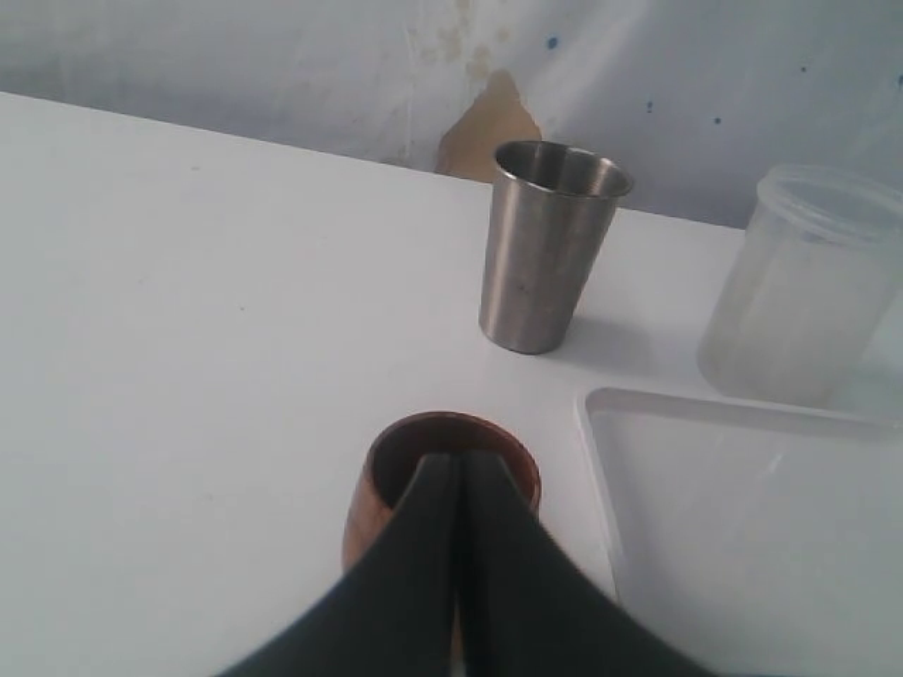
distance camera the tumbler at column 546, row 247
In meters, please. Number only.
0.418
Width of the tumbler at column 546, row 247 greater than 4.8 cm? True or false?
True.
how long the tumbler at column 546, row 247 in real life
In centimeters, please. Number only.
14.1
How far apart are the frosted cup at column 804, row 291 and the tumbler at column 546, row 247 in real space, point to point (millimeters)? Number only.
156
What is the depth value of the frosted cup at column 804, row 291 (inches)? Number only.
16.5
